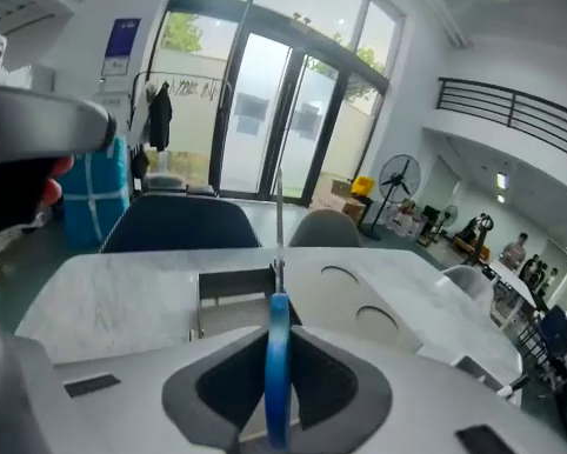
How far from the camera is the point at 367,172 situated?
287.9 cm

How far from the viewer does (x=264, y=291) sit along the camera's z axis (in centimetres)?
30.2

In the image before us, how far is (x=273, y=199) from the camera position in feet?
8.98

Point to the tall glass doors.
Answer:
(261, 121)

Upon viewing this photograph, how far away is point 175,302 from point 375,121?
11.797 ft

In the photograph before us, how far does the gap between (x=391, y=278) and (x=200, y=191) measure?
203.8 centimetres

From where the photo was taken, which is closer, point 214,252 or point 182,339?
point 182,339

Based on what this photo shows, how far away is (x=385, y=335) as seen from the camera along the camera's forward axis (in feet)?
0.71

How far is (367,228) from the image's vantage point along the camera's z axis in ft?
9.22

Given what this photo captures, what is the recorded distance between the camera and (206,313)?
0.24 meters

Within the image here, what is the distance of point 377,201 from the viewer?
9.792 feet

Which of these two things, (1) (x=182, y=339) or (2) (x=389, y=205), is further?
(2) (x=389, y=205)

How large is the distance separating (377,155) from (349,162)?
1.591ft

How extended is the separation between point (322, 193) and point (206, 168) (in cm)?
171.4

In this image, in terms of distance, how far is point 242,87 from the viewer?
1849 mm

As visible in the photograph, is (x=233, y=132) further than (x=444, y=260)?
No

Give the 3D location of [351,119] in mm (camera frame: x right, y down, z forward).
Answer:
(1101, -1783, 2595)

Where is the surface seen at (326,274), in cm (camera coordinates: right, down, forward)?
(8.1, 9.0, 32.2)

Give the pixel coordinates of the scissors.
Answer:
[278,359]
